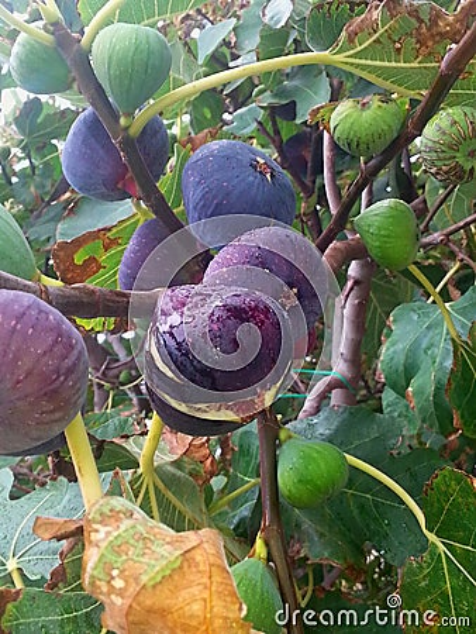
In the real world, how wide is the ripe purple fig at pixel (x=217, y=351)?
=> roughly 49 mm
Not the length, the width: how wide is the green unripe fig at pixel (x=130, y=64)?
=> It measures about 29 mm.
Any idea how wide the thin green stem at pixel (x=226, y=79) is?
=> About 4 mm, judging by the image.
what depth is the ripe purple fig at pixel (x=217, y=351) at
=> 387 mm.
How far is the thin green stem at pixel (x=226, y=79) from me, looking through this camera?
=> It's about 474 mm away.
